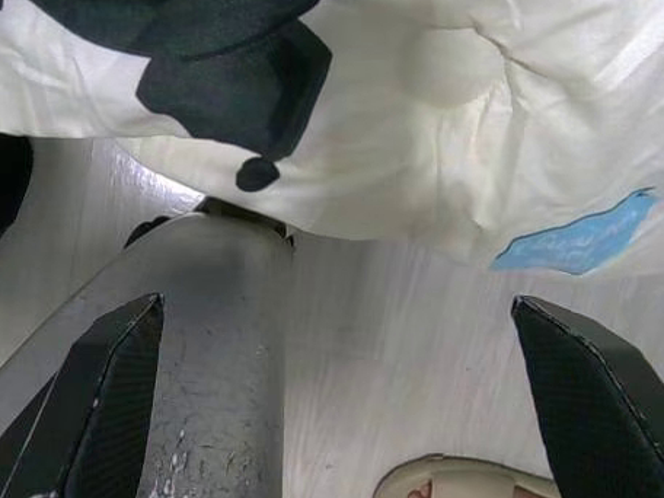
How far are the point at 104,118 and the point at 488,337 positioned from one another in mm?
580

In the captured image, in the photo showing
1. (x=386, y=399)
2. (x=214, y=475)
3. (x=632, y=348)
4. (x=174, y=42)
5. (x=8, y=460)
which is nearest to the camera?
(x=8, y=460)

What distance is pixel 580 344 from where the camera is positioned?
3.64 inches

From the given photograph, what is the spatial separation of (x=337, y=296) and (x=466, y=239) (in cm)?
39.6

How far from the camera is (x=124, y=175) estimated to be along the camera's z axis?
637mm

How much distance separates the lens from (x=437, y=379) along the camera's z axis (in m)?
0.722

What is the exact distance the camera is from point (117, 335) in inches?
3.50

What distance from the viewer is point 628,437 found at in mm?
79

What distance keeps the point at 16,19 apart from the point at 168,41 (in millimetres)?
57

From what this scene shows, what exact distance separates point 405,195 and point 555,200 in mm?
64

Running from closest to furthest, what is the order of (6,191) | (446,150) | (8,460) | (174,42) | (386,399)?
(8,460)
(174,42)
(446,150)
(6,191)
(386,399)

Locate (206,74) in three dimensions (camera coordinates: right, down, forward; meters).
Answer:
(-0.044, -0.060, 0.206)

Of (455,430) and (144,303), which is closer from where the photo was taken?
(144,303)

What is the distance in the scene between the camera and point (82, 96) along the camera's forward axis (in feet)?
0.733

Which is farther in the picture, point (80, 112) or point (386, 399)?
point (386, 399)

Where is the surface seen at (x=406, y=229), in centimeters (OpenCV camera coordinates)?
(3.5, -0.9, 28.5)

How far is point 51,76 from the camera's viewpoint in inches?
8.65

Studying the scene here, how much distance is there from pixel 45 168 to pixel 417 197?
1.642 feet

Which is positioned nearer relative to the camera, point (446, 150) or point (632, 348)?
point (632, 348)

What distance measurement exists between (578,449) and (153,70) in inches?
7.02

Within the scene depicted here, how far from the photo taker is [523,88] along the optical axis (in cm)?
22.4

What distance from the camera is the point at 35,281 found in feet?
2.155

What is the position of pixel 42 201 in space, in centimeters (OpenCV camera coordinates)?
(-31.5, -5.1, 63.6)
